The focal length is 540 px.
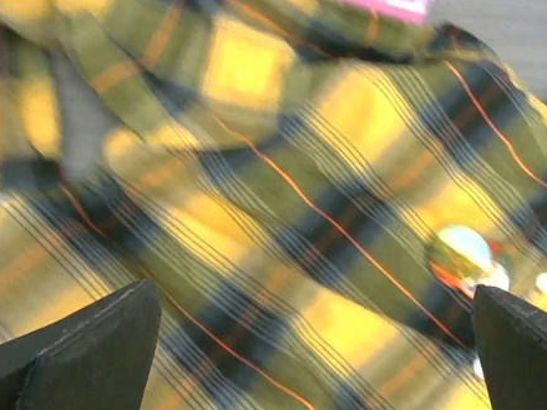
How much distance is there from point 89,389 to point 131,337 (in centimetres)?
2.4

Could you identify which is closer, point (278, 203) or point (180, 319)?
point (180, 319)

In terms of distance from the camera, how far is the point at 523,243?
0.379 metres

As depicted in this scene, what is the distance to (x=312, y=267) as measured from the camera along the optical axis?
1.154 feet

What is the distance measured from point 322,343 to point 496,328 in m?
0.206

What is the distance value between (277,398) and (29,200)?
0.183 m

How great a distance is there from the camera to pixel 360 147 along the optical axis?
34.6 centimetres

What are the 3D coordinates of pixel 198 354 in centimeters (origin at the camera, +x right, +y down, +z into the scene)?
(-4.2, 8.6, 31.2)

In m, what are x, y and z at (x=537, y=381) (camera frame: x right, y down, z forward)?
(0.052, 0.035, 0.099)

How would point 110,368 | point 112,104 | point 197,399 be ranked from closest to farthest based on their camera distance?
point 110,368 < point 197,399 < point 112,104

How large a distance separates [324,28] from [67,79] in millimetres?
170

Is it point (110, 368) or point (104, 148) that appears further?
point (104, 148)

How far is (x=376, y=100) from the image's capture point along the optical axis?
0.344 meters

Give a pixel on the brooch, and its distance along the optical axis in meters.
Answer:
(464,256), 0.362 meters

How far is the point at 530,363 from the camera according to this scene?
10.3 cm

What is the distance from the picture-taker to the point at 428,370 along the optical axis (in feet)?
1.081

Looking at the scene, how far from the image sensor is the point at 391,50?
362 millimetres

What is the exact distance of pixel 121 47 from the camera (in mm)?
333
